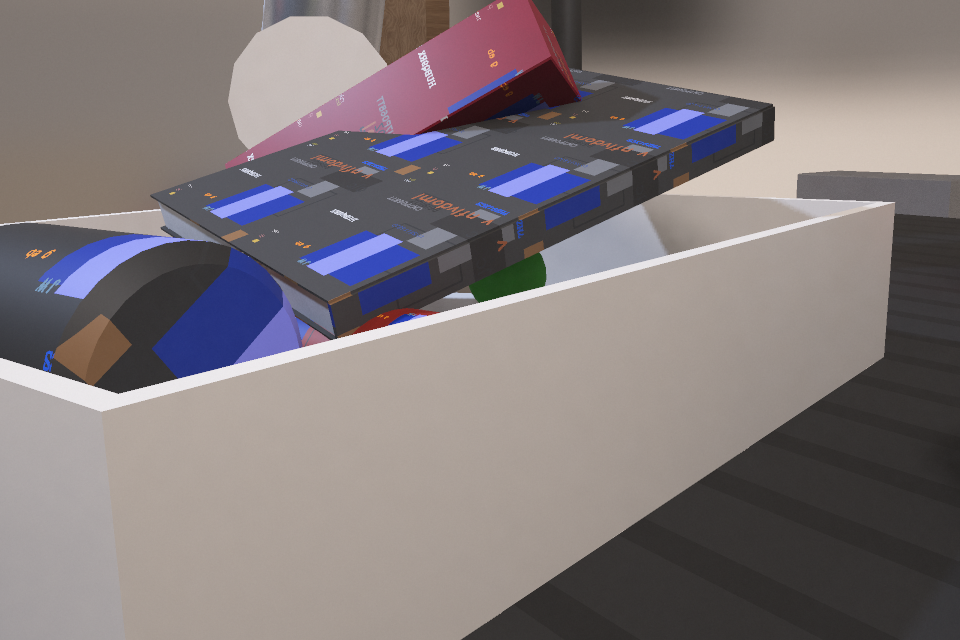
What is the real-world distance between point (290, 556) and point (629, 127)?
0.277 metres

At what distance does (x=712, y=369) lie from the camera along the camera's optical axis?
1.001 ft

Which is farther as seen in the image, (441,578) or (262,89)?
(262,89)

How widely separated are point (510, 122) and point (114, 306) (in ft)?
0.758

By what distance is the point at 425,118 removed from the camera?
1.399 ft

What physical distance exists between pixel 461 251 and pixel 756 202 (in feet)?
0.724

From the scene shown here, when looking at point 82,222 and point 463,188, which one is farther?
point 82,222

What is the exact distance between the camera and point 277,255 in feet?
1.074

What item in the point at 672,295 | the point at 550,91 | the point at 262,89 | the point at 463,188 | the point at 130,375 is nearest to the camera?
the point at 130,375

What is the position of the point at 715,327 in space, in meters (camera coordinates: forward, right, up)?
(0.303, 0.076, -0.002)

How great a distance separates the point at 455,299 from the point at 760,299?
210 millimetres

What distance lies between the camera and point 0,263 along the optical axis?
0.274 m

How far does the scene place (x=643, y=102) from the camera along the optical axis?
1.397 feet

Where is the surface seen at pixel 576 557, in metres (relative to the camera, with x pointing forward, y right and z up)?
(0.252, 0.026, -0.063)

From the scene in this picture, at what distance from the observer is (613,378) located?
0.840ft

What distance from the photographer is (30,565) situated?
0.165 m

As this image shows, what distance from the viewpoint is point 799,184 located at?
3.014 m

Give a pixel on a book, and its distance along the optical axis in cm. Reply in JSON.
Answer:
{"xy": [456, 194], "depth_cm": 35.6}
